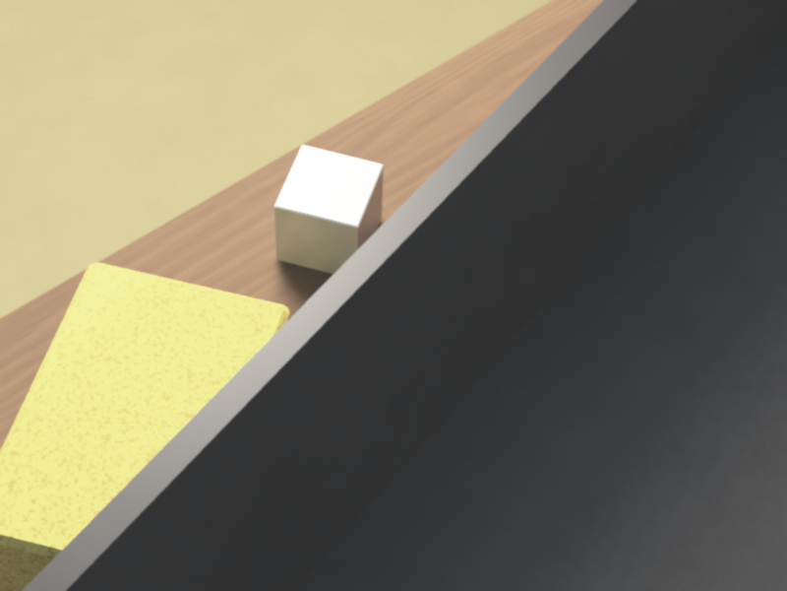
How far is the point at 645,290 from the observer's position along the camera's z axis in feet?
1.938

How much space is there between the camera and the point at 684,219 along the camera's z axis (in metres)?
0.610

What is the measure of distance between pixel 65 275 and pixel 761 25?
821 millimetres

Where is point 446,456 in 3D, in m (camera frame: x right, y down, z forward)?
(0.017, 0.050, 0.548)

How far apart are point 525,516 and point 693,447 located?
6.0cm

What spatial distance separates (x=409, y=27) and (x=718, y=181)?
3.076 ft

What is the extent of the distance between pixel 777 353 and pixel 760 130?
0.100 metres

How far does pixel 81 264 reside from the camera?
4.469 ft

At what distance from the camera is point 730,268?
1.960 feet

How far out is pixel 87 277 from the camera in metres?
0.540

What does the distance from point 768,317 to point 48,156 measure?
3.102 ft

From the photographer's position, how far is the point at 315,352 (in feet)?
1.435

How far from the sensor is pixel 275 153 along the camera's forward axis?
1.438 meters

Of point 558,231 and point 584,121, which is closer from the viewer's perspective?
point 584,121

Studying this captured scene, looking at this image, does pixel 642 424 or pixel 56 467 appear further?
pixel 642 424

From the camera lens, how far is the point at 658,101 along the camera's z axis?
0.577m

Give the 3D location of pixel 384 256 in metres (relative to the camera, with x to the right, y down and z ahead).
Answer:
(-0.002, -0.010, 0.446)

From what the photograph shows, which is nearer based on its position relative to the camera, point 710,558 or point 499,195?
point 499,195

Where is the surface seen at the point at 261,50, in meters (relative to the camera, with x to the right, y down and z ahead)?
(-0.114, -0.211, 1.510)

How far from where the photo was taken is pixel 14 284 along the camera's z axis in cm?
134.9

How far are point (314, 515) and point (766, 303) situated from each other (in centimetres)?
18.3
